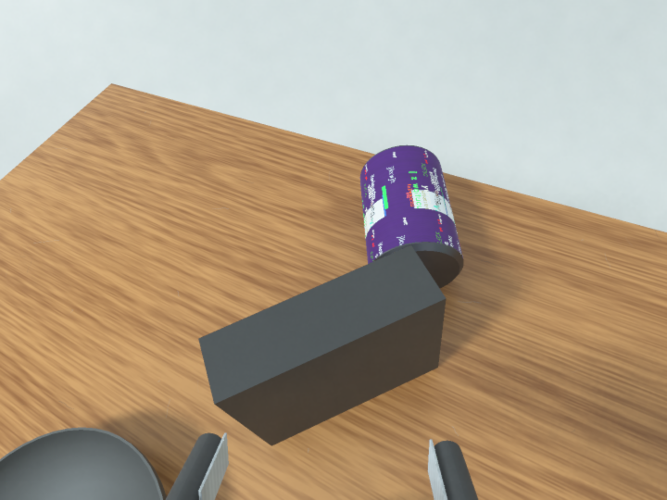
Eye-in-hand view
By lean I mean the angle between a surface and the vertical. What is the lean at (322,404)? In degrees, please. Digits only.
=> 0
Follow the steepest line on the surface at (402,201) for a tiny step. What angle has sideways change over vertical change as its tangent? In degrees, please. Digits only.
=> 83
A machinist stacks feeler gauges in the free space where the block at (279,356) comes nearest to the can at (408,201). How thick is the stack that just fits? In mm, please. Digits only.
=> 24
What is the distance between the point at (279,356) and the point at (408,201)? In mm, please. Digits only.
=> 163
